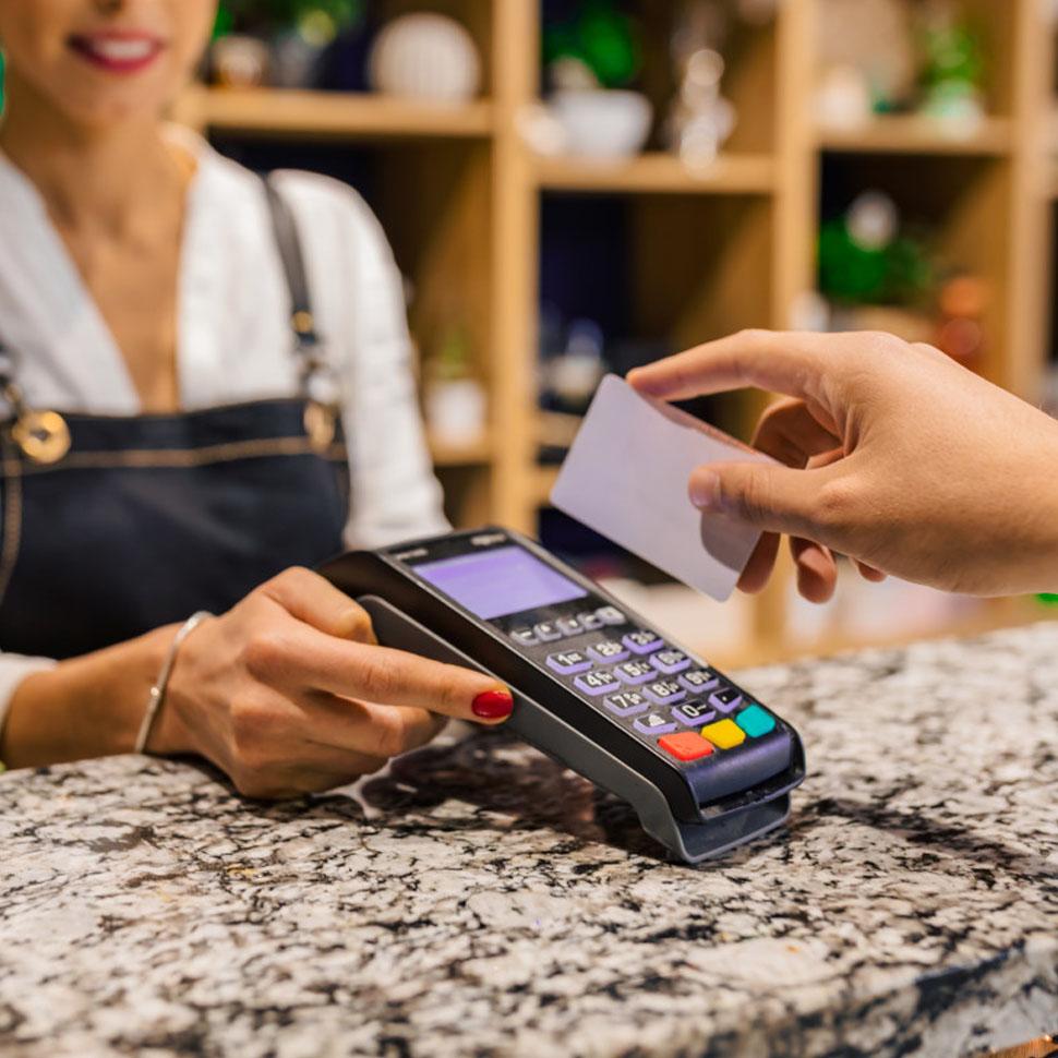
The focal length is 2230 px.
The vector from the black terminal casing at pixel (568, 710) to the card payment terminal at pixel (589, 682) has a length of 14 mm.
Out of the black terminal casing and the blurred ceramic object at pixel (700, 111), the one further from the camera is the blurred ceramic object.
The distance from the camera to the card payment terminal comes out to 690 mm.
